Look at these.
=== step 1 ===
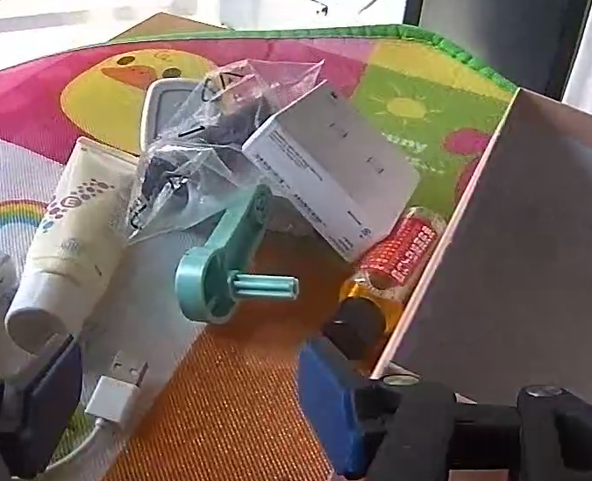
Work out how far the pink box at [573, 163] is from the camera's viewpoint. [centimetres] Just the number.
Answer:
31.7
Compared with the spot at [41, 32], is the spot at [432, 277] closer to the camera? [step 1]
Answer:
Yes
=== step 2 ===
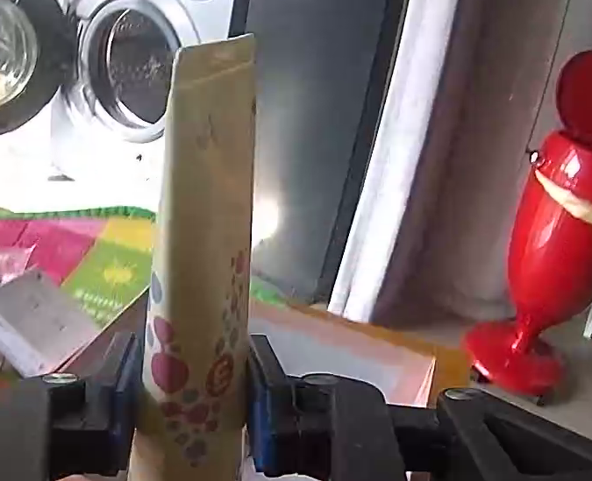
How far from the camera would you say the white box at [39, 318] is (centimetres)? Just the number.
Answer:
41.6
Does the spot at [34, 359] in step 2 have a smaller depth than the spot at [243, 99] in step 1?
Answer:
No
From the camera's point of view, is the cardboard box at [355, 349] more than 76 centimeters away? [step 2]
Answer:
No
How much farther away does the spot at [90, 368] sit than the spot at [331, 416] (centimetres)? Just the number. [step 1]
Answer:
13.1
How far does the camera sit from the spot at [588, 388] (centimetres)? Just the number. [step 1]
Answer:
25.9
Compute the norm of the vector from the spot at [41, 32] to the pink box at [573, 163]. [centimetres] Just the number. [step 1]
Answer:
166.0
